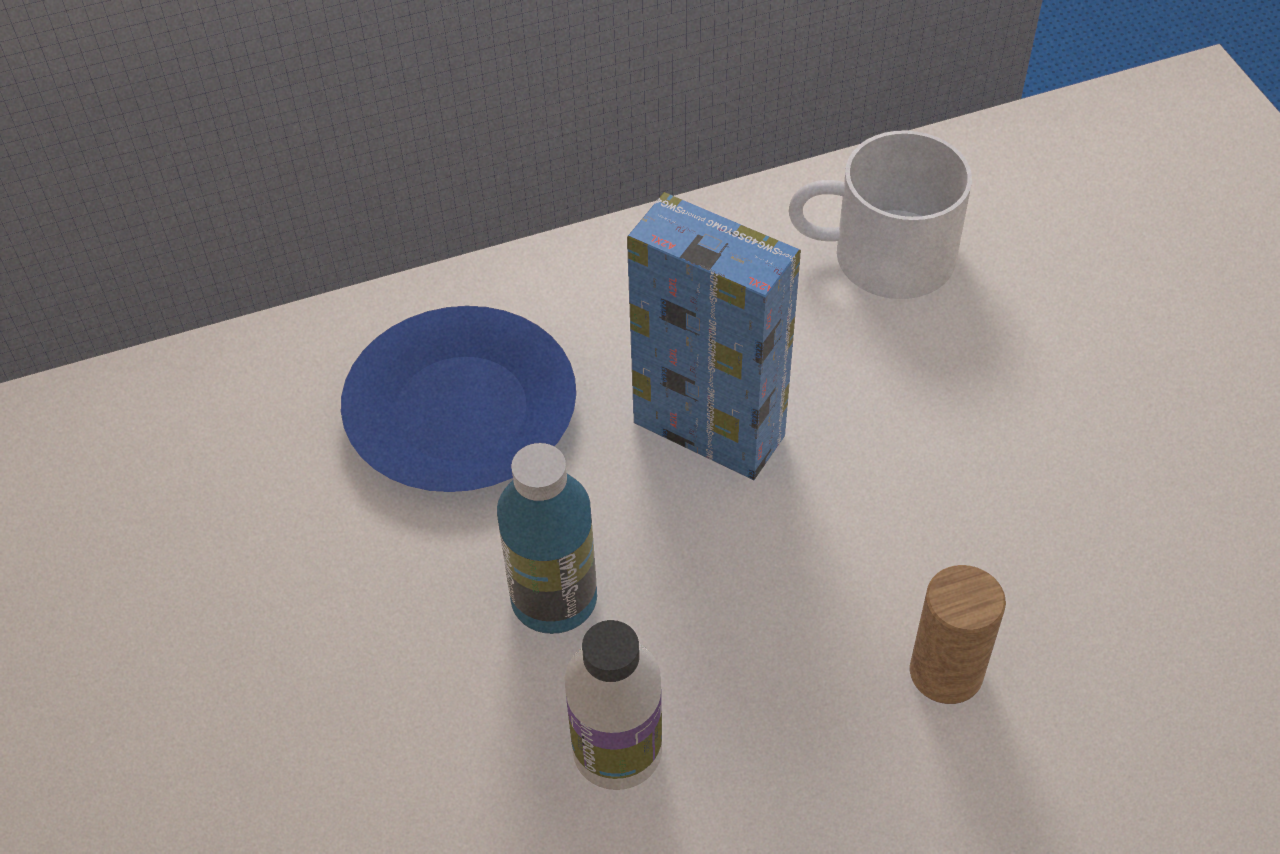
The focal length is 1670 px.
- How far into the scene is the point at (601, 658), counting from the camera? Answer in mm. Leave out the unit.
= 870
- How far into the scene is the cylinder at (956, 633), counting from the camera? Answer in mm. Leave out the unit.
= 919
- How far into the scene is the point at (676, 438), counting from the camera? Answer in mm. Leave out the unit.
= 1098
